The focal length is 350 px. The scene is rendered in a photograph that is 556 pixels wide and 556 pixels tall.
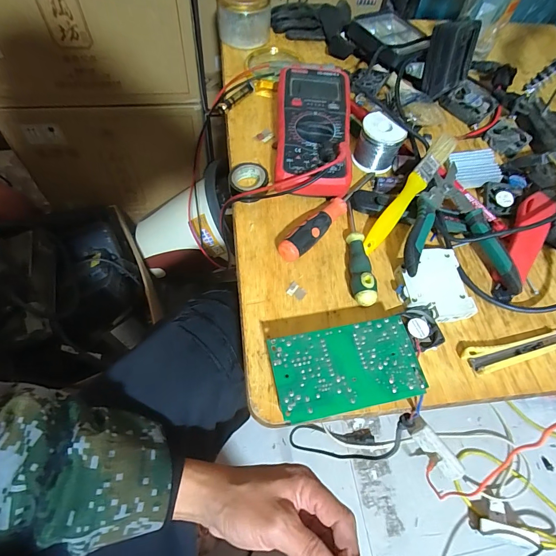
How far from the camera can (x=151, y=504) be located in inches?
11.14

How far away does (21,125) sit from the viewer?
0.635 meters

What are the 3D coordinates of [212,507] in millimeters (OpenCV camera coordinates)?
(-54, 189, 286)

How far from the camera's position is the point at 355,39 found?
53.7 centimetres

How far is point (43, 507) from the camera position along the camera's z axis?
0.255 meters

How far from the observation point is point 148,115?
67.5cm

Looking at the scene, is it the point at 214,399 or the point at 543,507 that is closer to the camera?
the point at 214,399

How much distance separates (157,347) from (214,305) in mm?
77

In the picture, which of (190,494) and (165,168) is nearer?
(190,494)

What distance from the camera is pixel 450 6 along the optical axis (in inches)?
24.99

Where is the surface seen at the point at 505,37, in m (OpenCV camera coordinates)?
(0.407, -0.429, 0.619)

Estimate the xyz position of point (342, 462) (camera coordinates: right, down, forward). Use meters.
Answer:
(0.142, 0.410, 0.770)

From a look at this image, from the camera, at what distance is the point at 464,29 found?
0.457 meters

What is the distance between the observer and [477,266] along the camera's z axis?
387mm

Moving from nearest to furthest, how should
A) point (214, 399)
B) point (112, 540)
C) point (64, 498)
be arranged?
point (64, 498) < point (112, 540) < point (214, 399)

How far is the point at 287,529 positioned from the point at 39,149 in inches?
30.85

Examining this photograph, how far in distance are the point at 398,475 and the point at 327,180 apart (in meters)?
0.697

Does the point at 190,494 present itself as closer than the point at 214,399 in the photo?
Yes

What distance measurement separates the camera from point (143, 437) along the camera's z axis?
31.0 cm

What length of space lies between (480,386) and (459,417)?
618mm

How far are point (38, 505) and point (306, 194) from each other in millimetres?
365

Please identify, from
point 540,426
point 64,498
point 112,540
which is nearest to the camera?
point 64,498

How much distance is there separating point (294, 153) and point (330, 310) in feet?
0.602
